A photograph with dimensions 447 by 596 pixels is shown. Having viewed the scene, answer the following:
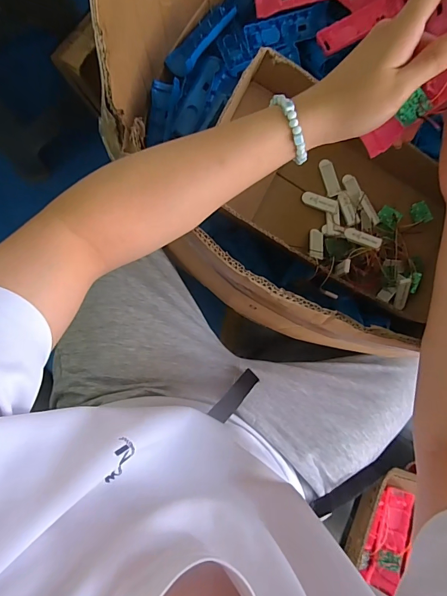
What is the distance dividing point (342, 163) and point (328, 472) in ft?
1.642

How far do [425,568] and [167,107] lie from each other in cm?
63.7

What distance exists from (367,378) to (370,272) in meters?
0.170

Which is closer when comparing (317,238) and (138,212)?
(138,212)

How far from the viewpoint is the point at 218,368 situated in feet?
1.722

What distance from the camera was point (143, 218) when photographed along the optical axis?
302mm

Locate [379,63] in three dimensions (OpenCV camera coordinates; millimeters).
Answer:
(115, -171, 273)

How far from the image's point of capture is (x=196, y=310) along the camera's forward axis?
573 mm

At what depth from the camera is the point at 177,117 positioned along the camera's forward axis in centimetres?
60.6

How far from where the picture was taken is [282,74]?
1.699 ft

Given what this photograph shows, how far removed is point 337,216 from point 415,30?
332 millimetres

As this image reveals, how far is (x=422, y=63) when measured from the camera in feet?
0.885

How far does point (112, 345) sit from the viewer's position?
482 mm

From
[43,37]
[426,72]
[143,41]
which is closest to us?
[426,72]

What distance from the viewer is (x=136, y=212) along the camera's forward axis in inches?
11.60

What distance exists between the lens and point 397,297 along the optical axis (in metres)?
0.607

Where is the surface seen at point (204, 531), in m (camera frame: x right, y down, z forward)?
(-0.012, 0.143, 0.221)

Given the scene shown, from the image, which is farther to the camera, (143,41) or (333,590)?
(143,41)

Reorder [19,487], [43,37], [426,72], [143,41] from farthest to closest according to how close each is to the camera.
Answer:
[43,37] → [143,41] → [426,72] → [19,487]

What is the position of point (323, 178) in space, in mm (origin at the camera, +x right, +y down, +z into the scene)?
(161, -191, 594)

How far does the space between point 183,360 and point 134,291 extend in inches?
4.75

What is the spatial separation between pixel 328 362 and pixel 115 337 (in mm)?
346
